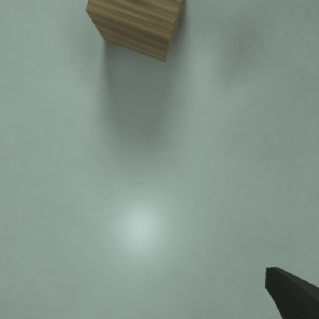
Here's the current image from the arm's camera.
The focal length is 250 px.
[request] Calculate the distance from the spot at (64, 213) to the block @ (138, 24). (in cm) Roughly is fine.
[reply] Approximately 19 cm.
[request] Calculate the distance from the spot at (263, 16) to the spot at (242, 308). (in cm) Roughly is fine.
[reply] Approximately 31 cm.
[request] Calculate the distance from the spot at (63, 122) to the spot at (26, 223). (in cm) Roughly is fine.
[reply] Approximately 11 cm.
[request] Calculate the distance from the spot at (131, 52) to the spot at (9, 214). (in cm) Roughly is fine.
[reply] Approximately 21 cm.
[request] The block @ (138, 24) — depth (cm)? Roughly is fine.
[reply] About 18 cm from the camera.
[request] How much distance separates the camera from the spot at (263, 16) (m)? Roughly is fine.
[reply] I'd say 0.23 m.
